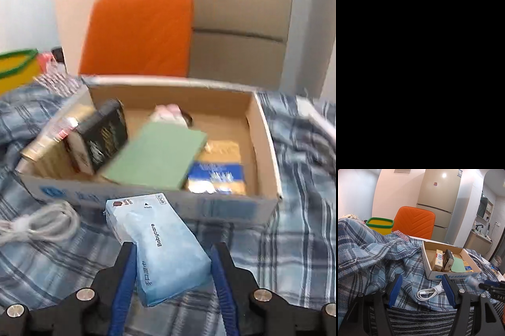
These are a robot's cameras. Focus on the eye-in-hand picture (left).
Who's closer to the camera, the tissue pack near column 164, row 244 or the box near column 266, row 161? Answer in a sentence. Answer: Of the tissue pack near column 164, row 244 and the box near column 266, row 161, nearest the camera position is the tissue pack.
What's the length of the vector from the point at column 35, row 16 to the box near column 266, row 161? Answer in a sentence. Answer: The actual distance between the point at column 35, row 16 and the box near column 266, row 161 is close to 3384mm.
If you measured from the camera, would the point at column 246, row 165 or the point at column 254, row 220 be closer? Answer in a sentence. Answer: Of the point at column 246, row 165 and the point at column 254, row 220, nearest the camera position is the point at column 254, row 220.
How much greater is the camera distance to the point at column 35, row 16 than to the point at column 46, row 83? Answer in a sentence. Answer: The depth of the point at column 35, row 16 minus the depth of the point at column 46, row 83 comes out to 1928mm.
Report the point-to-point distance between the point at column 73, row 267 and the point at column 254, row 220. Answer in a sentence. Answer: The estimated distance from the point at column 254, row 220 to the point at column 73, row 267 is 156mm.
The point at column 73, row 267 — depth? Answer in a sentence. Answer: Along the camera's viewing axis, the point at column 73, row 267 is 175mm out.
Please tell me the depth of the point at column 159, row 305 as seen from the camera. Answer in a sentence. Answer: The point at column 159, row 305 appears at a camera distance of 153mm.
